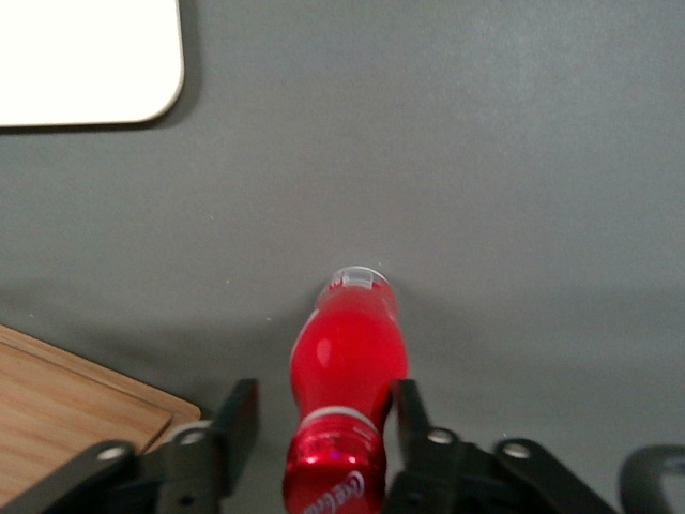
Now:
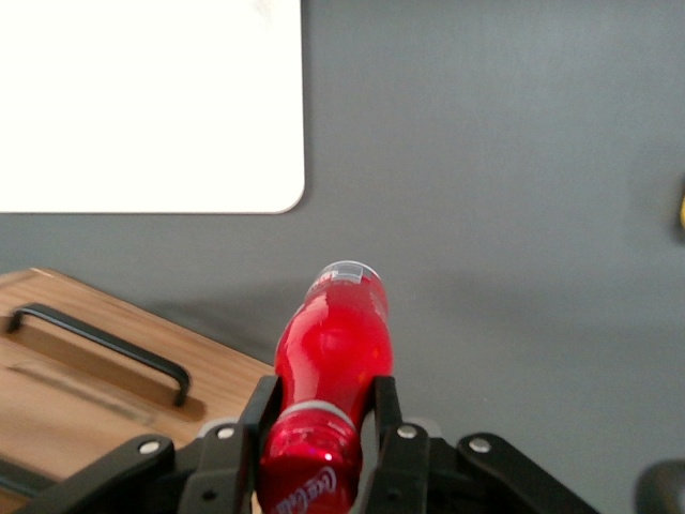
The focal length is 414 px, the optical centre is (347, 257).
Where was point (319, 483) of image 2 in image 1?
moved
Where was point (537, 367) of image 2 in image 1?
[597, 370]
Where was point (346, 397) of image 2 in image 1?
moved
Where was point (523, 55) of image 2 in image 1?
out of view
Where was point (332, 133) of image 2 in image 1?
out of view
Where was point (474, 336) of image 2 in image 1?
[488, 319]
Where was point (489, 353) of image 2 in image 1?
[515, 348]
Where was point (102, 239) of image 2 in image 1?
out of view
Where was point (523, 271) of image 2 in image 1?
[567, 202]
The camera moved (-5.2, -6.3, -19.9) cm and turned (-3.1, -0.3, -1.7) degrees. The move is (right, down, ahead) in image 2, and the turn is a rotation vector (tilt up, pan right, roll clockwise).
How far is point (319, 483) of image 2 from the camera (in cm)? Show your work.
Same point in image 1: it moved, so can't triangulate
Depth by eye ~ 10.7 cm
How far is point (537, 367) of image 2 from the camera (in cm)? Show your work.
Same point in image 1: (597, 370)
Lens distortion: small
Corrected for the turn = (597, 370) rotated by (3.1, 0.3, 1.7) degrees = (593, 354)
Parallax in x = 593 - 537 = 56 px
Pixels from centre = 593 - 347 = 246 px
Depth = (focal length * move right - pixels from centre * move ahead) / parallax = (414 * (-5.2) - 246 * (-19.9)) / 56 = (-2152.8 - (-4895.4)) / 56 = 2742.6 / 56 = 49.0 cm
